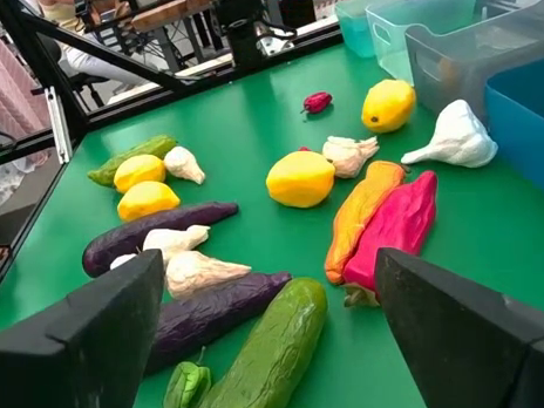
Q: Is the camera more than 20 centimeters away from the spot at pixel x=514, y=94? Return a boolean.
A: true
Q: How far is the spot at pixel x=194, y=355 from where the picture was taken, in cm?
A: 28.3
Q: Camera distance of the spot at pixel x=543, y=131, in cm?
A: 29.2
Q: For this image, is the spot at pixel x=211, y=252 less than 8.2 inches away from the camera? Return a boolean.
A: false
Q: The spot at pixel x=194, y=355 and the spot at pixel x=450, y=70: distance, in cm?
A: 33.6
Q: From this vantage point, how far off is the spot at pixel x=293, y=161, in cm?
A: 37.0
